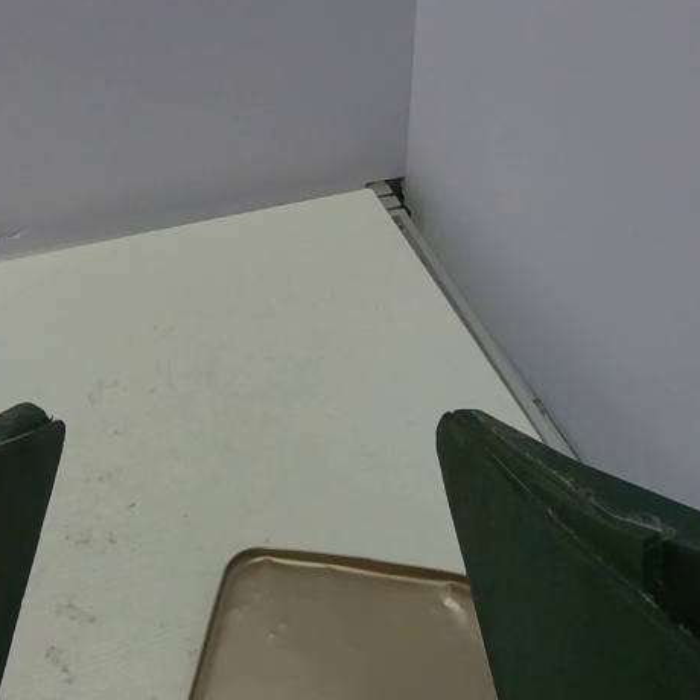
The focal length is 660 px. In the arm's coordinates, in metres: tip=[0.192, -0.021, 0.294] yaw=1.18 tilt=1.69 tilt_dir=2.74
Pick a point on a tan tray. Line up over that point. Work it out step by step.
Tan tray: pixel (337, 627)
Where the gripper would land: below the image
Gap right in the image ≈ 0.024 m
Gap up in the image ≈ 0.076 m
Image right, in the arm's axes = (cos(yaw), sin(yaw)) = (cos(1.18), sin(1.18)) = (0.381, 0.925)
Image up, in the arm's axes = (-sin(yaw), cos(yaw)) = (-0.925, 0.381)
Move = gap right * image right + gap up * image up = 0.024 * (0.381, 0.925) + 0.076 * (-0.925, 0.381) = (-0.061, 0.051) m
Target = tip + move = (0.192, -0.021) + (-0.061, 0.051) = (0.131, 0.030) m
Distance to move = sqrt((-0.061)^2 + 0.051^2) = 0.080 m
Lined up already (within 0.02 m)? 0.080 >= 0.02, so no
